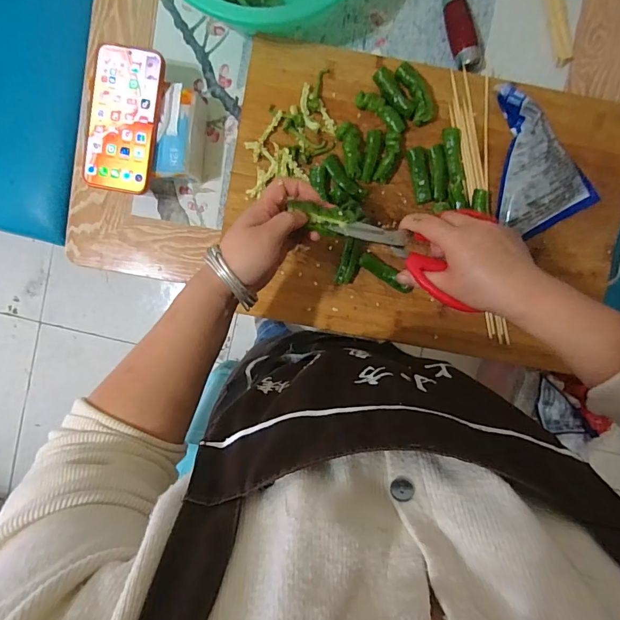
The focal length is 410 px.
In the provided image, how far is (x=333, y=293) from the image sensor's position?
1.743 ft

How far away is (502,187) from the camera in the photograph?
517 millimetres

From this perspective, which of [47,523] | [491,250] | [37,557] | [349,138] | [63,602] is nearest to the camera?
[63,602]

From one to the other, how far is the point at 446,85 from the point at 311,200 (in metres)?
0.279

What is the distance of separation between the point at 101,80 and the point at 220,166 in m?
0.159

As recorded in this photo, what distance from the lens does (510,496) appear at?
0.630 ft

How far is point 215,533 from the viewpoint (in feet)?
0.593

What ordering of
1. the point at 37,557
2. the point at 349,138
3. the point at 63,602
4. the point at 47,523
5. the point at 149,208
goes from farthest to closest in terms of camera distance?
1. the point at 149,208
2. the point at 349,138
3. the point at 47,523
4. the point at 37,557
5. the point at 63,602

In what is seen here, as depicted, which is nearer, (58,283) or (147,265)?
(147,265)

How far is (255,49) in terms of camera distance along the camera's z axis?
519mm

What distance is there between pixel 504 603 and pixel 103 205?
1.934 feet

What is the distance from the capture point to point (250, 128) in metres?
0.519

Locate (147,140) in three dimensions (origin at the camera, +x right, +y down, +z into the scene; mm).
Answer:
(-190, -199, 490)

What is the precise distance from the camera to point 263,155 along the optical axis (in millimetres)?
517

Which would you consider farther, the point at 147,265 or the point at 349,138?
the point at 147,265

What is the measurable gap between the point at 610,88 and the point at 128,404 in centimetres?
68.6

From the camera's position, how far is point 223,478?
21.6 cm

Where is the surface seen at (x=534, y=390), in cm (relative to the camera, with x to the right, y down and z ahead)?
(54.7, 19.6, 100.4)

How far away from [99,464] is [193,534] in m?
0.132

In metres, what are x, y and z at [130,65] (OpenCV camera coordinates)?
(-0.206, -0.281, 0.482)

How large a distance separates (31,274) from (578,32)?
143.7cm

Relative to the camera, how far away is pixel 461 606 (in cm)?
16.2

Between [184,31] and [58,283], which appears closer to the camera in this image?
[184,31]
